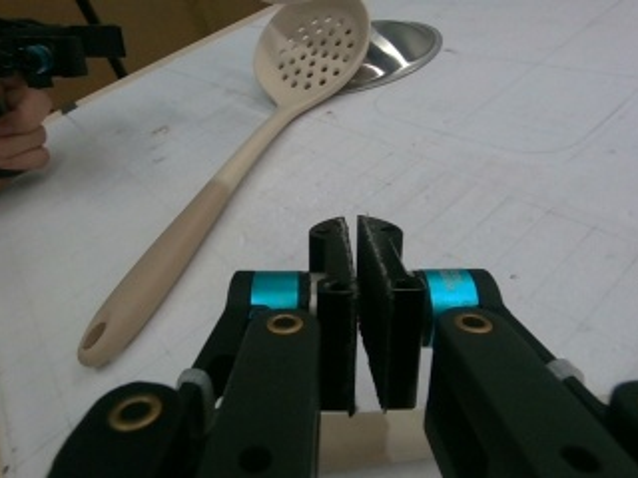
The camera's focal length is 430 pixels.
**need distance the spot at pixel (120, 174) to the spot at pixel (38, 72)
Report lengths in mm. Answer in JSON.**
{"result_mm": 89}

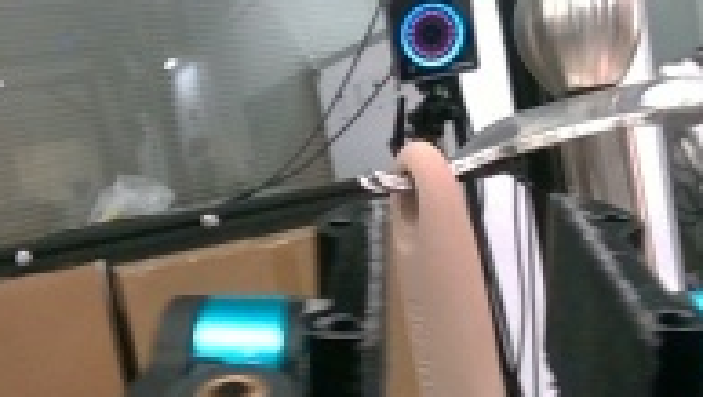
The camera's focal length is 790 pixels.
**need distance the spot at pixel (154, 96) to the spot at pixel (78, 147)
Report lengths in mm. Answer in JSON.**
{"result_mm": 309}

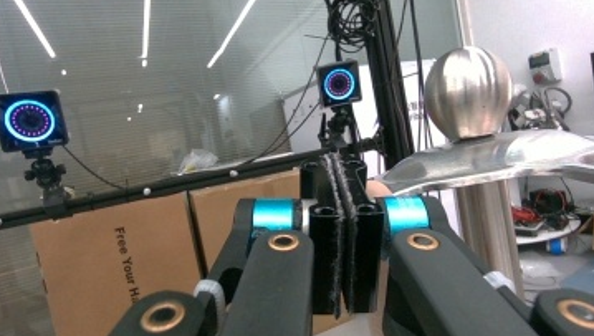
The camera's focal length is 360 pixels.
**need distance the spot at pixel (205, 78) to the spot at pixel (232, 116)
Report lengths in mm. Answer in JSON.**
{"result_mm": 339}

